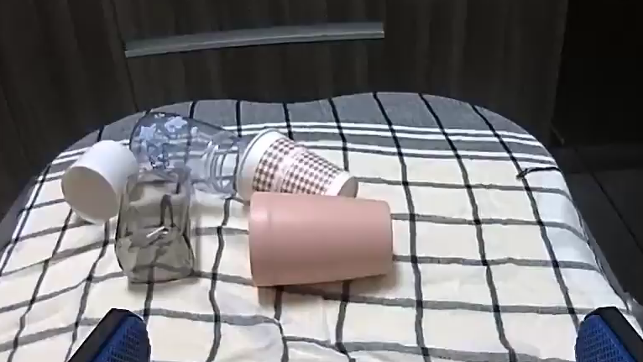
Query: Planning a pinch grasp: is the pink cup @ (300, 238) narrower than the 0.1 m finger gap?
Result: Yes.
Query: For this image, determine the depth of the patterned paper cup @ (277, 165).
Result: About 0.445 m.
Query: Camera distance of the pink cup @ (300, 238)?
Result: About 0.370 m.
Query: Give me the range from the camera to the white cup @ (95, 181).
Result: About 0.440 m.
